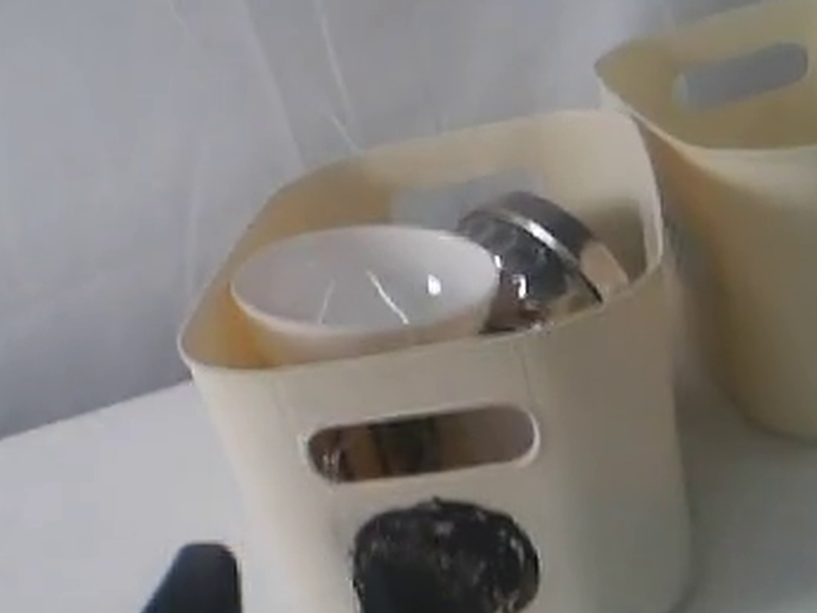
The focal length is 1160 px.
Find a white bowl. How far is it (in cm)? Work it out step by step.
Position in the image: (344, 292)
Edges: (242, 307), (495, 269)
Apparent span = sqrt((495 - 242)^2 + (307 - 269)^2) = 256 px
Actual span ≈ 10.7 cm
Depth = focal length * actual span / apparent span = 1160 * 10.7 / 256 = 48.5 cm
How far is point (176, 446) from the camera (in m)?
0.682
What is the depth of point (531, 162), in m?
0.583
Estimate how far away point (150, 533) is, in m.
0.596
